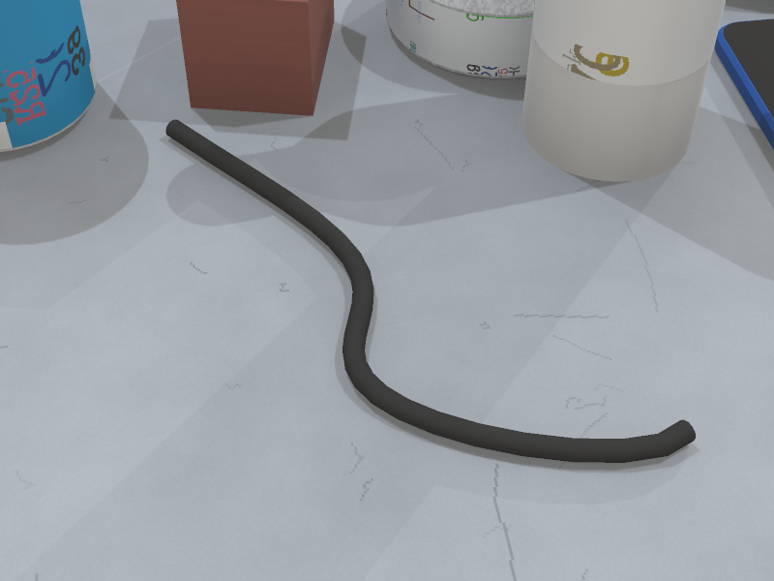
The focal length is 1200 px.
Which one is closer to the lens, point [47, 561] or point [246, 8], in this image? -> point [47, 561]
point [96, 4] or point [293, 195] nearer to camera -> point [293, 195]
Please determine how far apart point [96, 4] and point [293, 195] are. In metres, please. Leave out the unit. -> 0.147
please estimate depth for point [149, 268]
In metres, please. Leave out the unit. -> 0.376
